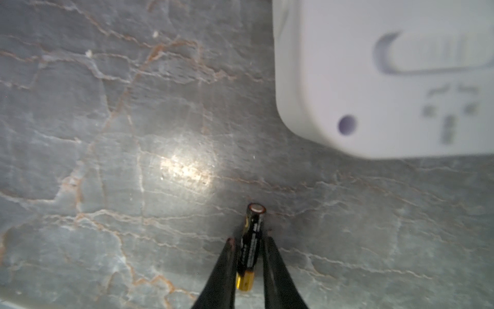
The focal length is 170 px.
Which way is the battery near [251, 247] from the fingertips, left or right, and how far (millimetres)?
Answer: Right by 1 millimeter
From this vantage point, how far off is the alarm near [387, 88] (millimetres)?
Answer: Roughly 37 millimeters
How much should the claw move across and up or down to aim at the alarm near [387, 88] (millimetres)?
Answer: Right by 29 millimeters and up by 82 millimeters
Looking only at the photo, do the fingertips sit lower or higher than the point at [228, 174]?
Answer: Lower
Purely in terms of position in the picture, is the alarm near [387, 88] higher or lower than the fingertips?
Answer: Higher
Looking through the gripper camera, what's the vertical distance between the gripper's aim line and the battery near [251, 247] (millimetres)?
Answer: Up by 5 millimeters
